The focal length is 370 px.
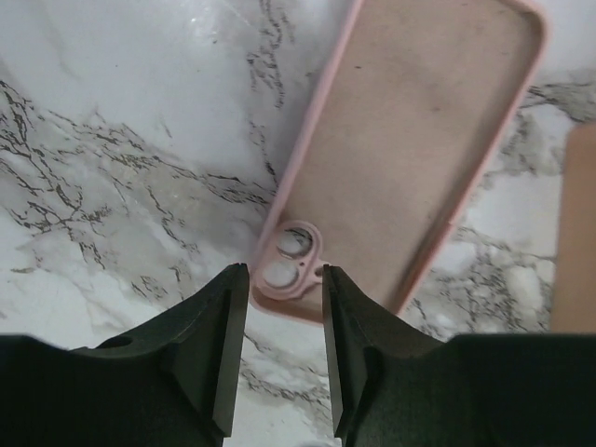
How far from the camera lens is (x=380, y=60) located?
0.457 ft

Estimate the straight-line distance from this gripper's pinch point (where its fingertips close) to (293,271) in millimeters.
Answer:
22

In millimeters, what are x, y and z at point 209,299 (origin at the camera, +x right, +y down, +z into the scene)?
(-26, 20, 102)

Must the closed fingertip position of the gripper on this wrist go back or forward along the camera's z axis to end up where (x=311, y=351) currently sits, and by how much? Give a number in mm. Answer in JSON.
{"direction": "forward", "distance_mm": 42}

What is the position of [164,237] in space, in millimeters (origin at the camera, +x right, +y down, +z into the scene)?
(-60, 4, 159)

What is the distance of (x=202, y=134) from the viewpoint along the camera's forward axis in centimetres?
14.4

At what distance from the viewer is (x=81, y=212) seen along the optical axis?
0.151 metres

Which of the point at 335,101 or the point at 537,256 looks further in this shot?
the point at 537,256

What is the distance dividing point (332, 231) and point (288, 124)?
0.051m

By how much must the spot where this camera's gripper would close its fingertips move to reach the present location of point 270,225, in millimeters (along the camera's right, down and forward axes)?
(-7, -20, 12)

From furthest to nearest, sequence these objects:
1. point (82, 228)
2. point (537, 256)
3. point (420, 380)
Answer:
1. point (537, 256)
2. point (82, 228)
3. point (420, 380)

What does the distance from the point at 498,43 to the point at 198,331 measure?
5.92 inches

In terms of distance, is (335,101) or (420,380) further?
(335,101)

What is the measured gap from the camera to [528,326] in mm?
200

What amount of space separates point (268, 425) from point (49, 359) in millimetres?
199

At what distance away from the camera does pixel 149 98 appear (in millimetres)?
137

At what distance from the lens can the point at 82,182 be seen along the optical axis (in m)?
0.146

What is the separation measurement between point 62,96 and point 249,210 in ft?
0.267

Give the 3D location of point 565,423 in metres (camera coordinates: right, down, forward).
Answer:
(0.022, 0.016, 0.030)

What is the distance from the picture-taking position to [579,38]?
0.144 metres

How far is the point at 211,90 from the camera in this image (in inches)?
5.43

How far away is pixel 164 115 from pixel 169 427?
0.112 meters

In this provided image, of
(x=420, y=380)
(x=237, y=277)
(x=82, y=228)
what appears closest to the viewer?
(x=420, y=380)

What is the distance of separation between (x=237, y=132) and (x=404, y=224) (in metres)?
0.084

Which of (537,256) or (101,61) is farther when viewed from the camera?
(537,256)

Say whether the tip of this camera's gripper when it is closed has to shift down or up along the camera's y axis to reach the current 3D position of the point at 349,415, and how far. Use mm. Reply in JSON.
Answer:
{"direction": "down", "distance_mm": 21}

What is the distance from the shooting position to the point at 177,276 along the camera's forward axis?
0.167 m
